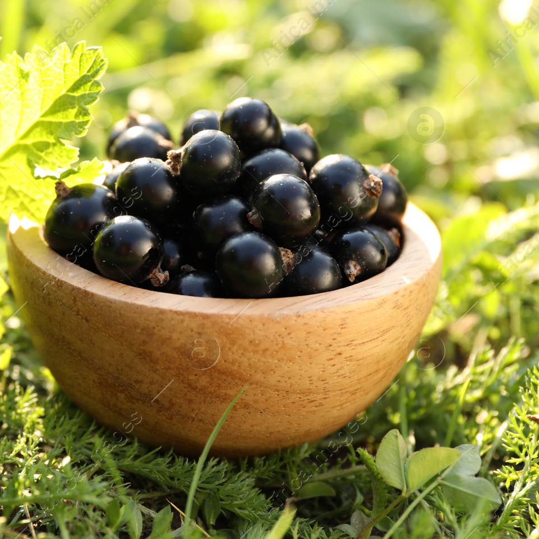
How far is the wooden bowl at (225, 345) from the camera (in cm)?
37.0
